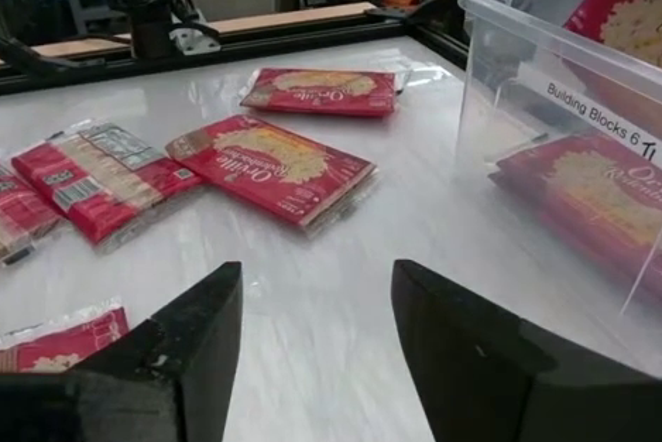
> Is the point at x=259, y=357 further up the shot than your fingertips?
No.
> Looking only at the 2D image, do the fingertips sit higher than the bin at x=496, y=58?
No.
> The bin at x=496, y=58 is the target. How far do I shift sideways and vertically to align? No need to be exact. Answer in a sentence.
It needs 0.13 metres right and 0.04 metres up.
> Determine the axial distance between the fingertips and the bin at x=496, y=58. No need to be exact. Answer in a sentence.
It's 0.21 metres.
